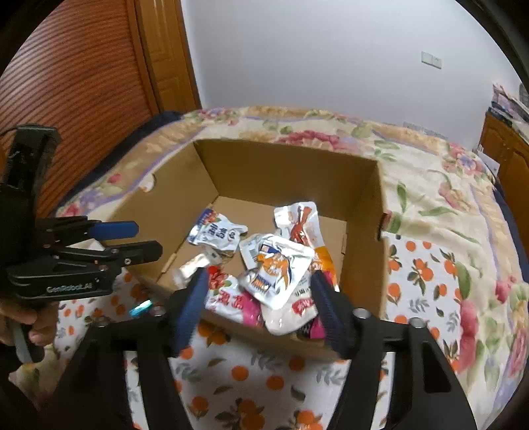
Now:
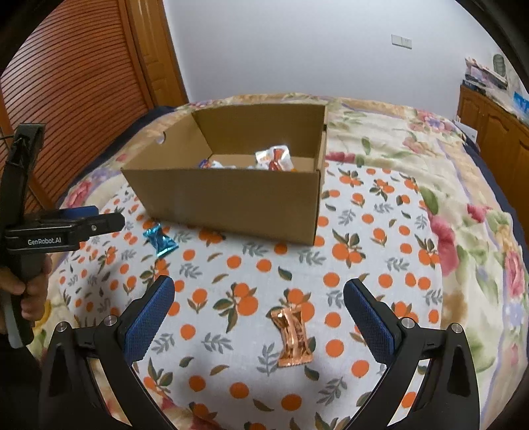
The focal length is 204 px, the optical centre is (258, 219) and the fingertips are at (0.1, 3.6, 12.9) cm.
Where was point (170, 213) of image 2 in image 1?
[163, 288]
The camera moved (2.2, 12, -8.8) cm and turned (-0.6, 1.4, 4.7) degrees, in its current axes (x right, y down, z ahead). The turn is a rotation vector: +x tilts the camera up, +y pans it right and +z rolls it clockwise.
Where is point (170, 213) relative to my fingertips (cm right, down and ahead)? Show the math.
Same point in image 1: (163, 288)
Lens distortion: too large to triangulate
Estimated depth ≈ 32.3 cm
Right of the camera ≈ -15.1 cm
Down from the camera ≈ -1.0 cm
Offset = (right, down, depth) - fingertips = (-15.1, -1.0, 32.3) - (0.1, 3.6, 12.9) = (-15.2, -4.6, 19.4) cm
Is that point where the fingertips would close? no
